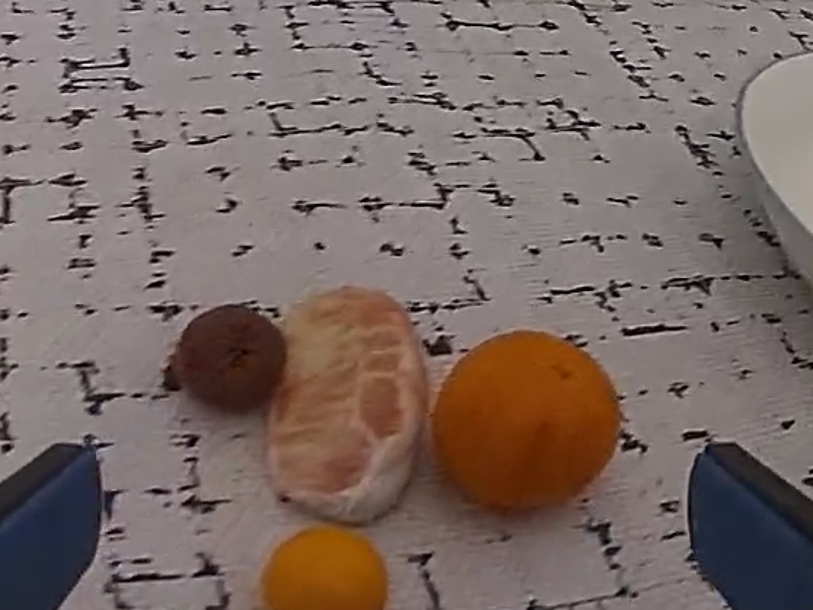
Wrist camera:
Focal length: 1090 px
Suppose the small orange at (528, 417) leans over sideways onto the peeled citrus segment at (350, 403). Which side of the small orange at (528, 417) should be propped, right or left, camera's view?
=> left
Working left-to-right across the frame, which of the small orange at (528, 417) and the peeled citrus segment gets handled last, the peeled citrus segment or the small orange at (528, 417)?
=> the small orange
